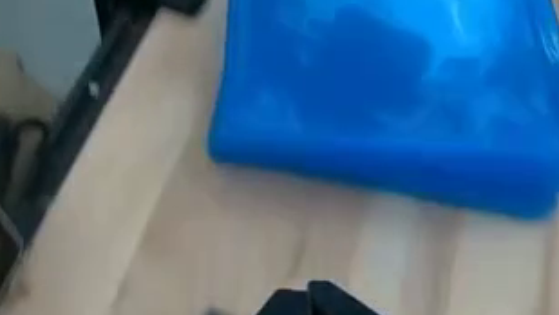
1. Distance from camera to the spot at (241, 178): does it exceed 20 cm?
Yep.
2. Give me the depth of the spot at (322, 75).
27.8 cm.
3. How far away does the spot at (429, 0) sit from the point where this was shot?
31.1 cm.
4. depth of the spot at (330, 277)
26.6 cm.
5. I'd like the distance from the camera to the spot at (301, 158).
26.6 cm.
6. Distance between the spot at (301, 158) and the spot at (429, 0) please
11.4 cm.
7. quick q: the spot at (357, 221) under 16 cm from the cam?
Nope.
